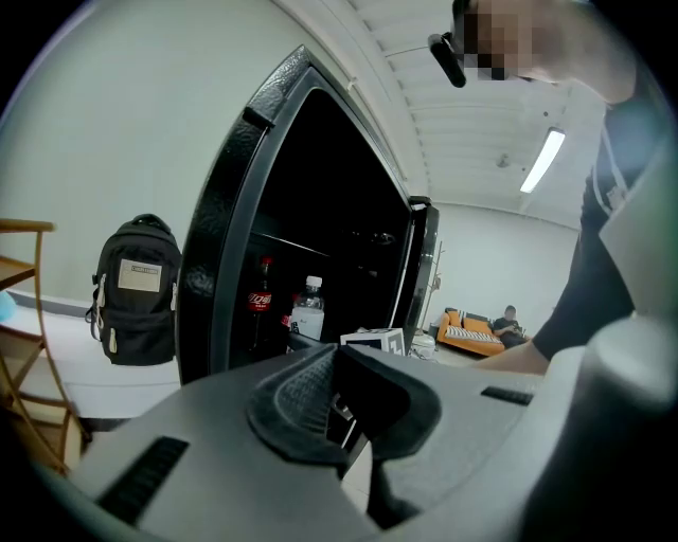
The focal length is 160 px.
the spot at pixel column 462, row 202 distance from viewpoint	2744 mm
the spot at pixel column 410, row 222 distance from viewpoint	347 mm
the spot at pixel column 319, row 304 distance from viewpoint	307 mm
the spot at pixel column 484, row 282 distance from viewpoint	2447 mm
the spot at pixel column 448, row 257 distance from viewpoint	2864 mm
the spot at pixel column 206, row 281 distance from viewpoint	87 mm
